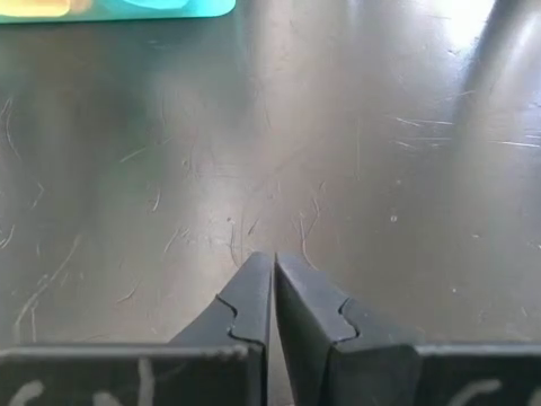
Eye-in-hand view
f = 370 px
The surface at (x=408, y=285) appears at a camera distance of 0.174 m.
The surface at (x=414, y=68) appears at a camera distance of 0.275 m.
The surface at (x=85, y=215) appears at a camera distance of 0.188 m.
